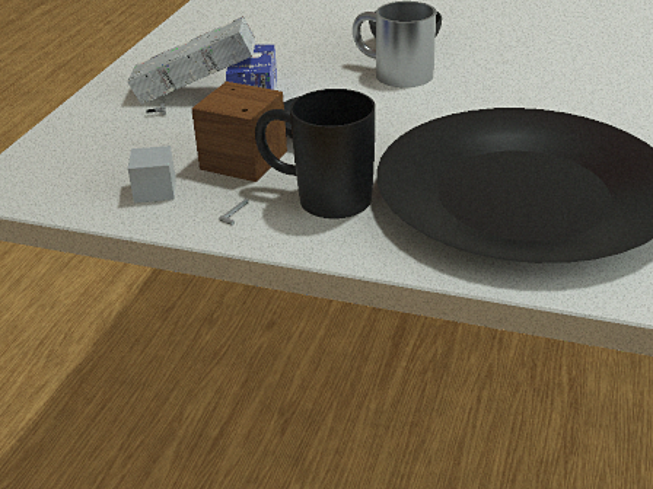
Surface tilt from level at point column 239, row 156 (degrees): 90 deg
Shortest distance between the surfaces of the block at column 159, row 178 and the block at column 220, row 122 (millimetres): 27 millimetres
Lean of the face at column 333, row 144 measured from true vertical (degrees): 1 deg
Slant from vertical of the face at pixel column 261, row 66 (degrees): 88 deg
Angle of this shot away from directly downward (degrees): 55 deg
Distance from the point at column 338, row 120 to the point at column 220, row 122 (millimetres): 111 millimetres
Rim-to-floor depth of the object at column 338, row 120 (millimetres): 91 millimetres
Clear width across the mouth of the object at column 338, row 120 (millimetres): 69 millimetres
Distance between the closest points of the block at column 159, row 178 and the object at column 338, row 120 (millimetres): 81 millimetres
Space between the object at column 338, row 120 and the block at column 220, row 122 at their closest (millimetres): 4 millimetres
